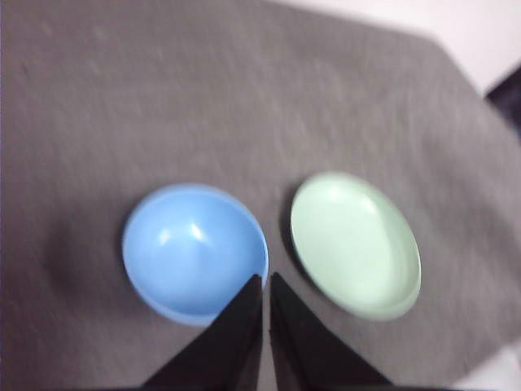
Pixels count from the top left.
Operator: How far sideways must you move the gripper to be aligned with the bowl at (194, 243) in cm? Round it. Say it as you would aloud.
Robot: Left eight centimetres
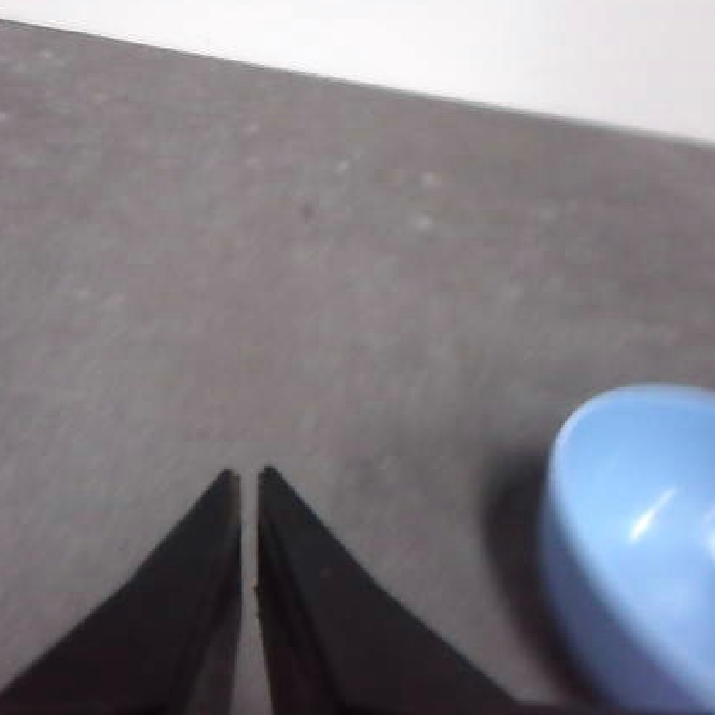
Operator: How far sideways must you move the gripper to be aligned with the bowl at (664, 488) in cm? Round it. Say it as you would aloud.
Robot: Right fifteen centimetres
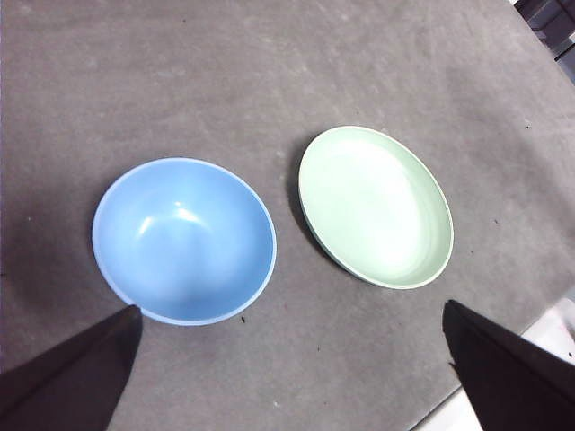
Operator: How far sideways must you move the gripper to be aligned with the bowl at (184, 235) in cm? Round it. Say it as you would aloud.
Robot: Left ten centimetres
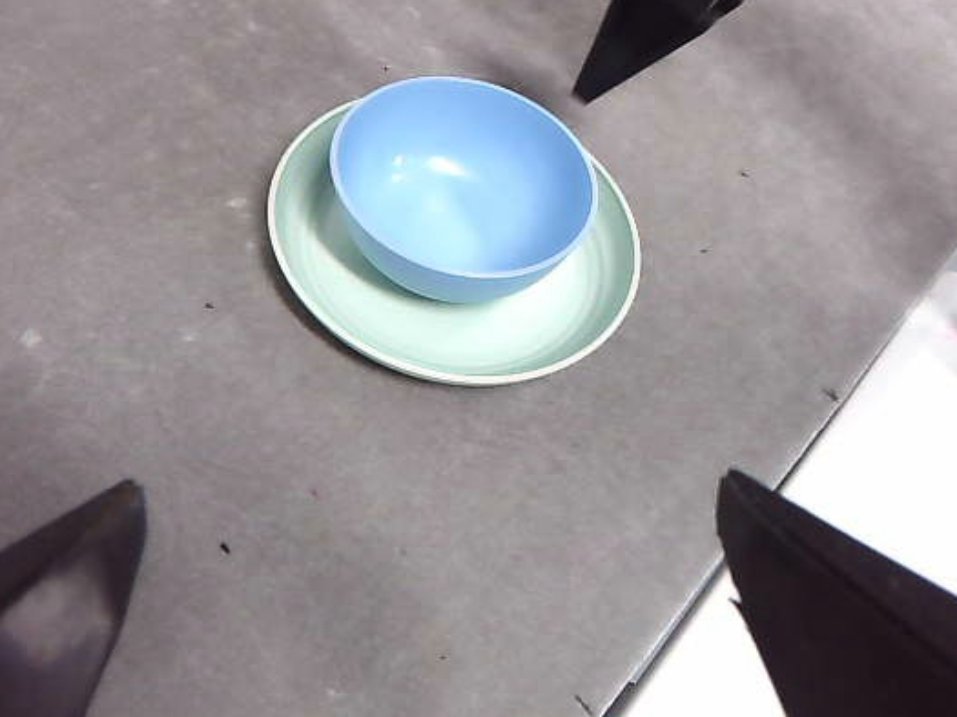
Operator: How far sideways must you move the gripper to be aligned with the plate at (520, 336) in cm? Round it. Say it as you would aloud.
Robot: Right four centimetres
